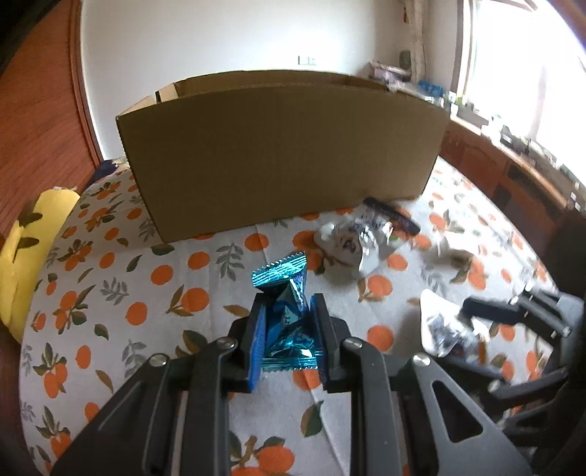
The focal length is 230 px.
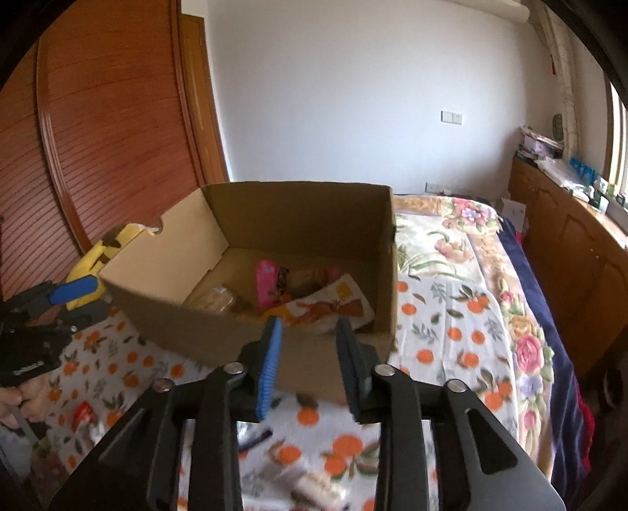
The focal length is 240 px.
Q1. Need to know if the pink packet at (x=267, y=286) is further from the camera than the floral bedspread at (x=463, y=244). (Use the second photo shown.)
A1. No.

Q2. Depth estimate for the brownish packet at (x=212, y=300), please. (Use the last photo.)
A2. 29.6 centimetres, roughly.

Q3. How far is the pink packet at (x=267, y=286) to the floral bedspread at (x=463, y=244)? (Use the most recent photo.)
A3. Best guess: 84.4 centimetres.

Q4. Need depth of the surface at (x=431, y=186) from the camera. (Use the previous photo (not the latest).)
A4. Roughly 28.2 centimetres.

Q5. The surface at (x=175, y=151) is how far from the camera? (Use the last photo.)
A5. Around 91.5 centimetres.

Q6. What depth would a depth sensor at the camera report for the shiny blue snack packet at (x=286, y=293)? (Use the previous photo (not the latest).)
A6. Maybe 11.2 centimetres.

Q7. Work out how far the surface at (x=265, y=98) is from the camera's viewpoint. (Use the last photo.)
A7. 167.1 centimetres or so.

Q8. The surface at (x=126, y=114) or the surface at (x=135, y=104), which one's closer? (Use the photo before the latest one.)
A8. I'd say the surface at (x=126, y=114).

